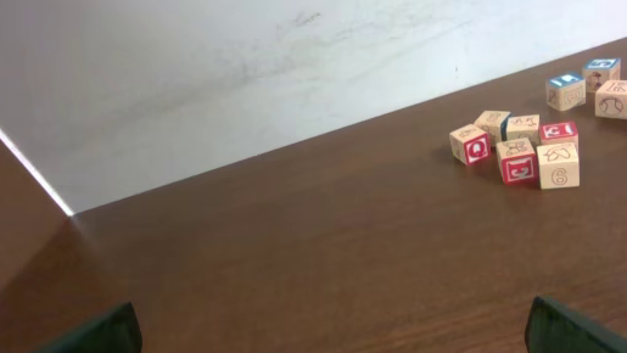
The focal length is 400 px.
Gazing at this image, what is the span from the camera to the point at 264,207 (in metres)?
0.506

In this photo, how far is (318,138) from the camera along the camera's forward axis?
0.630m

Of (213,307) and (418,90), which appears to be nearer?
(213,307)

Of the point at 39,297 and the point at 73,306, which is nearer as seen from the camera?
the point at 73,306

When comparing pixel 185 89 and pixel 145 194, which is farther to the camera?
pixel 145 194

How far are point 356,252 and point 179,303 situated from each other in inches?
7.33

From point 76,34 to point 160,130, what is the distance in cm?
17.3

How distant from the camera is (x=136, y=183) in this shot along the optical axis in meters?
0.700

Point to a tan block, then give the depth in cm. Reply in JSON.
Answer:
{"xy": [560, 168], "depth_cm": 32.9}

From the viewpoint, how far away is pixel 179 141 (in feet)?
2.157

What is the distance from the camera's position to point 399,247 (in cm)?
35.4

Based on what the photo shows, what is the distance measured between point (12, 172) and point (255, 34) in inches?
18.34

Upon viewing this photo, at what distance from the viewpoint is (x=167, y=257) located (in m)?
0.487

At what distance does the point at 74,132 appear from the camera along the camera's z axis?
0.657m

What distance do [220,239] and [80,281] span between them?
19.9cm

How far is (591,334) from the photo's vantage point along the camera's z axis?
0.229 feet

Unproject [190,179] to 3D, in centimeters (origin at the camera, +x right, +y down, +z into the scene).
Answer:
(-20.6, 0.5, 67.8)

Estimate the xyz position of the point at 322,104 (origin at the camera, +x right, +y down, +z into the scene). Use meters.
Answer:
(0.014, -0.112, 0.613)
